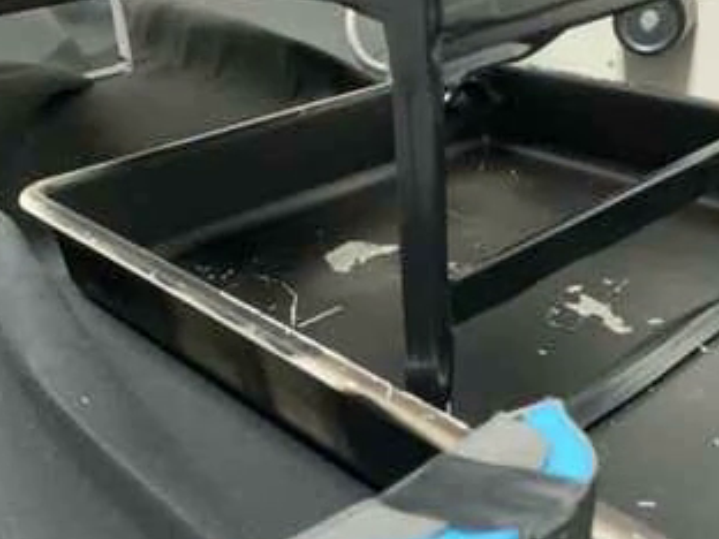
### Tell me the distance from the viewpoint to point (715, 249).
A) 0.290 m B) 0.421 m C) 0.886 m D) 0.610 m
B) 0.421 m

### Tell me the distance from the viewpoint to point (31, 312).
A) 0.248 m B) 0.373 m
B) 0.373 m

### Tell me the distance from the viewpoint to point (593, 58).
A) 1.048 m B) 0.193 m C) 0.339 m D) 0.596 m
D) 0.596 m

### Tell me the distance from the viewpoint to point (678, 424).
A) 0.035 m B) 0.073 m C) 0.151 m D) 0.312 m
D) 0.312 m

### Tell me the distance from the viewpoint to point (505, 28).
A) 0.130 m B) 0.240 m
B) 0.240 m

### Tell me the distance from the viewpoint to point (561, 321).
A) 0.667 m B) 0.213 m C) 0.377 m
C) 0.377 m

